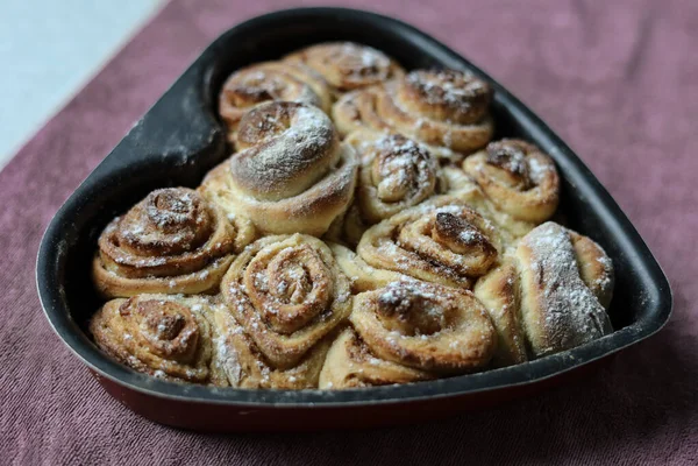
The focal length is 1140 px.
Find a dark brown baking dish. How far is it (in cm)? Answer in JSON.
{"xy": [204, 143], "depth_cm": 48.7}
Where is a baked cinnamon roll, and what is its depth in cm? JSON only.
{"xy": [169, 246], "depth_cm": 43.1}
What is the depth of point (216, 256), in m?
0.438
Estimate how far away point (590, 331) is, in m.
0.431
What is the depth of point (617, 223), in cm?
46.8
